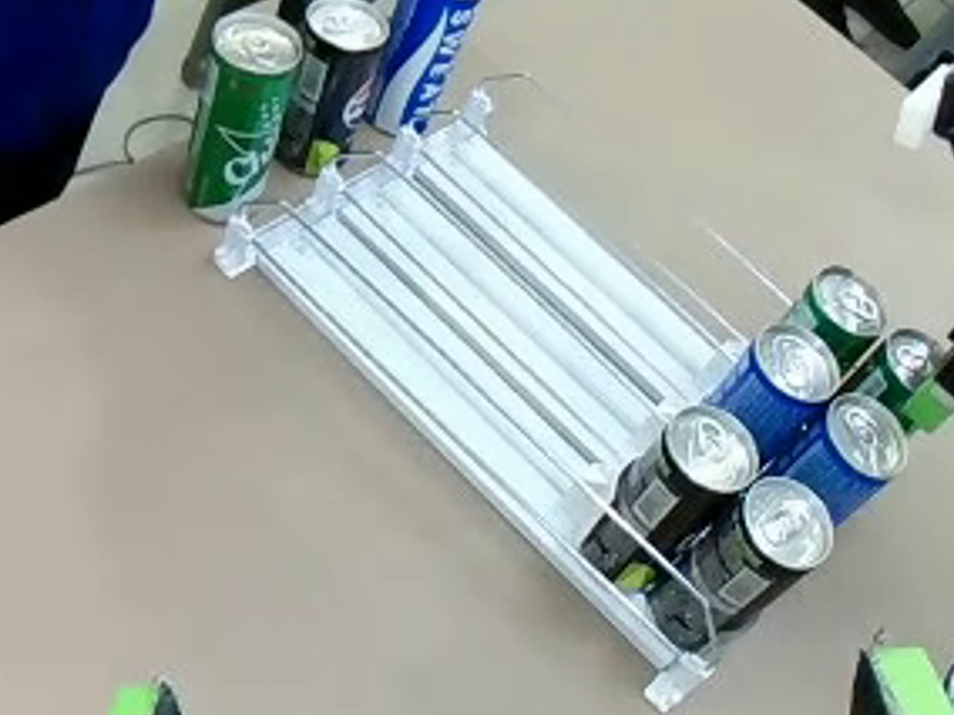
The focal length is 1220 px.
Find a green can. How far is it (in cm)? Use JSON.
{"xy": [838, 307], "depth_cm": 66.6}
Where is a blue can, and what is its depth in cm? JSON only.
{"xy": [784, 380], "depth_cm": 62.2}
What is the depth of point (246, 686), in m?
0.59
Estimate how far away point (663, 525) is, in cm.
61.7
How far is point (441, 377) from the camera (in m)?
0.73
